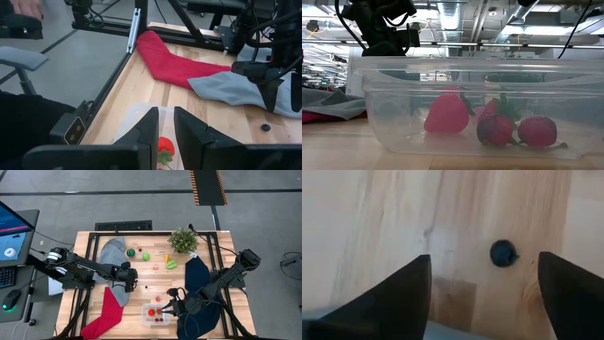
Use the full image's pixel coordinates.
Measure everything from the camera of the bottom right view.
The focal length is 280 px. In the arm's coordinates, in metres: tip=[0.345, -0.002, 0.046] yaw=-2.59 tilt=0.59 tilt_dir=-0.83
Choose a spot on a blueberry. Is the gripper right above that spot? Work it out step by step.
Blueberry: pixel (504, 254)
Going straight down, the gripper lands at: (487, 271)
Gap right in the picture ≈ 0.010 m
Gap up in the picture ≈ 0.009 m
Picture right, in the arm's axes = (cos(yaw), sin(yaw)) = (cos(-2.59), sin(-2.59)) = (-0.852, -0.524)
Picture up, in the arm's axes = (-sin(yaw), cos(yaw)) = (0.524, -0.852)
Move = gap right × picture right + gap up × picture up = 0.010 × (-0.852, -0.524) + 0.009 × (0.524, -0.852) = (-0.004, -0.013) m
Target = tip + move = (0.345, -0.002) + (-0.004, -0.013) = (0.341, -0.015) m
Length of the move = √((-0.004)² + (-0.013)²) = 0.014 m
Lined up (within 0.02 m)? 0.014 < 0.02, so yes
